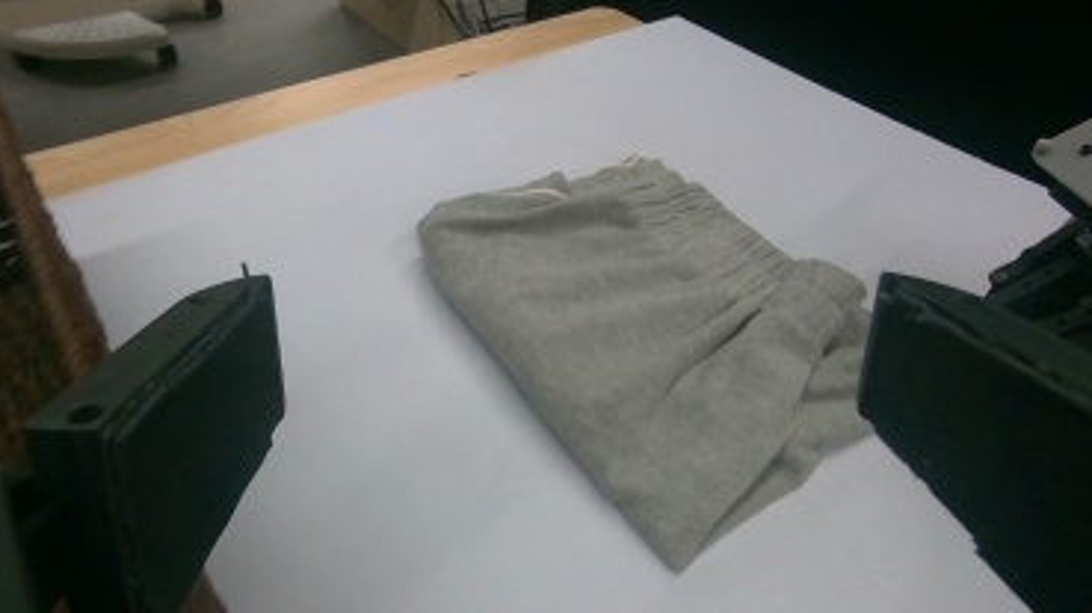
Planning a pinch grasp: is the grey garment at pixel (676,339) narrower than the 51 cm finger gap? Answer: yes
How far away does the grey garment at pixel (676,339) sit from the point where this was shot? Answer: 321 mm
